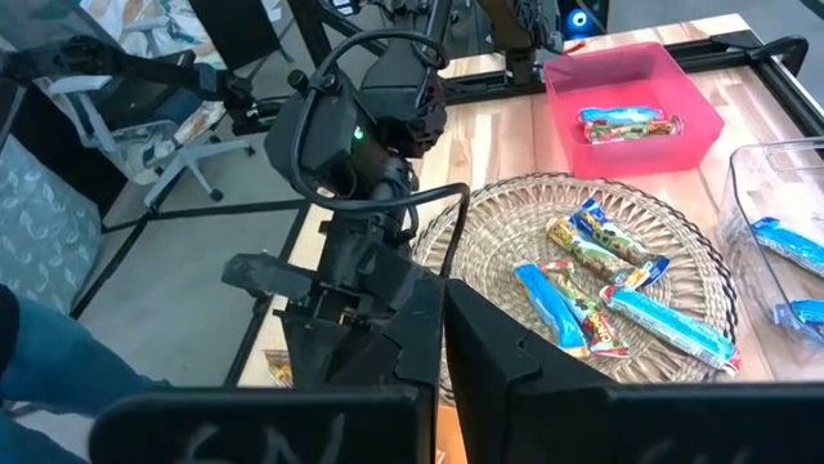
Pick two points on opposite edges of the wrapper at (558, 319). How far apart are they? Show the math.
True span: about 12.2 cm
Edge pixels: (524, 263), (581, 356)
Span in the image = sqrt((581 - 524)^2 + (356 - 263)^2) = 109 px
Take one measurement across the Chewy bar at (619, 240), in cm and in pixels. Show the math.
True span: about 12.5 cm
Edge pixels: (581, 206), (660, 276)
Span in the image = sqrt((660 - 581)^2 + (276 - 206)^2) = 106 px
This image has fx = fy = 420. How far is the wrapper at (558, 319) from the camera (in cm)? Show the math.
Depth = focal length * true span / span in the image = 420 * 12.2 / 109 = 47.0 cm
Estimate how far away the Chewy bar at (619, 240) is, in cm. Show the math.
Depth = focal length * true span / span in the image = 420 * 12.5 / 106 = 49.5 cm
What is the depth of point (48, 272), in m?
1.934
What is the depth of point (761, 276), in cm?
44.2
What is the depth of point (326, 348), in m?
0.282
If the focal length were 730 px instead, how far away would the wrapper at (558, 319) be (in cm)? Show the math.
Depth = focal length * true span / span in the image = 730 * 12.2 / 109 = 81.7 cm
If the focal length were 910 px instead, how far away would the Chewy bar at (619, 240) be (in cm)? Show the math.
Depth = focal length * true span / span in the image = 910 * 12.5 / 106 = 107.3 cm
